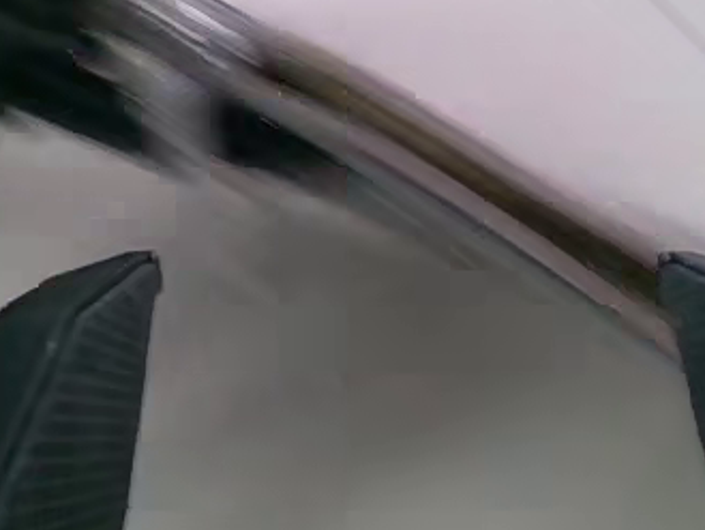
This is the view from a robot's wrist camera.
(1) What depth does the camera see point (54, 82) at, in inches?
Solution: 6.1
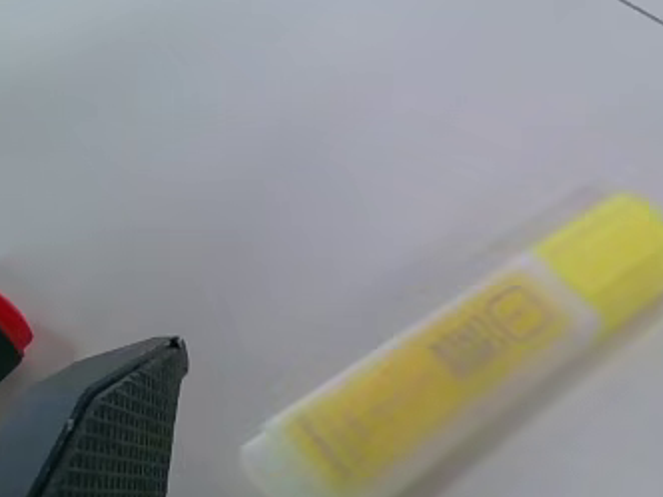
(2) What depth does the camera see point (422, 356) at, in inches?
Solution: 6.2
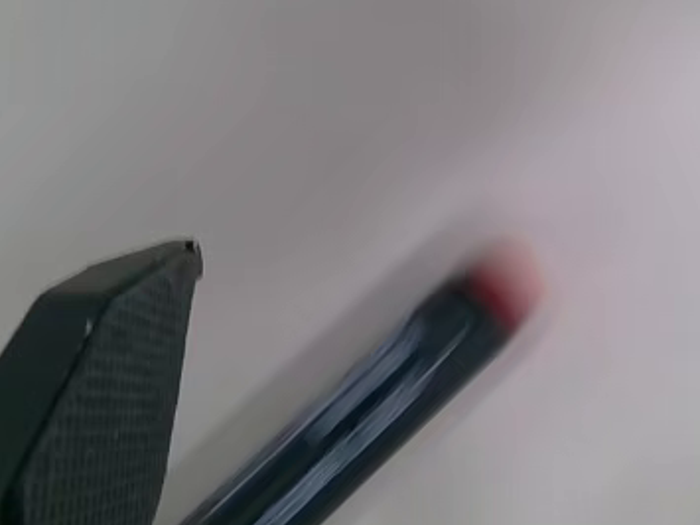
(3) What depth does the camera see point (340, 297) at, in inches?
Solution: 7.2
